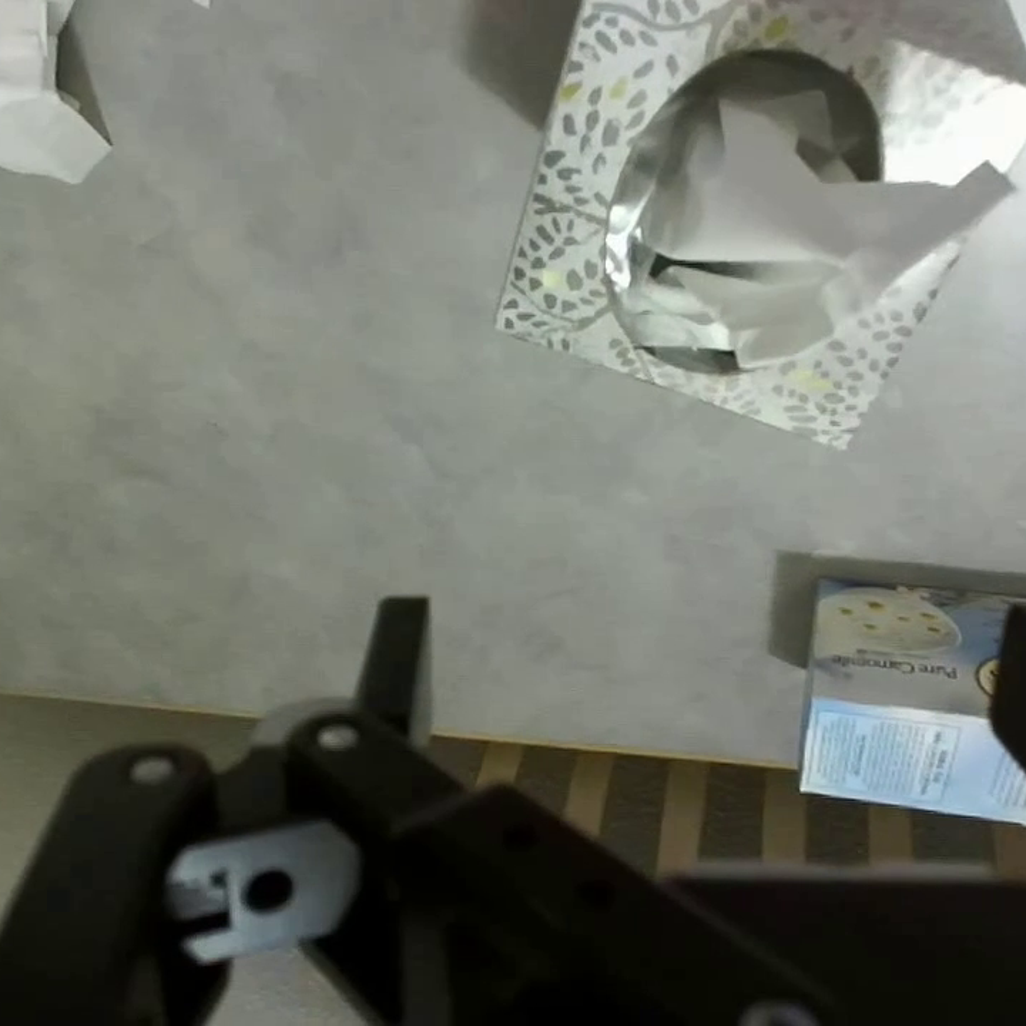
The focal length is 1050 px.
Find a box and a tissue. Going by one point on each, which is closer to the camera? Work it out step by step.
Box: pixel (902, 750), depth ≈ 44.9 cm
Tissue: pixel (775, 244), depth ≈ 21.6 cm
Compare the depths: 21.6 < 44.9
Answer: tissue
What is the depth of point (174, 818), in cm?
10.0
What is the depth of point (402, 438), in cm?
52.1
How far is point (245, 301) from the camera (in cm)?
49.3
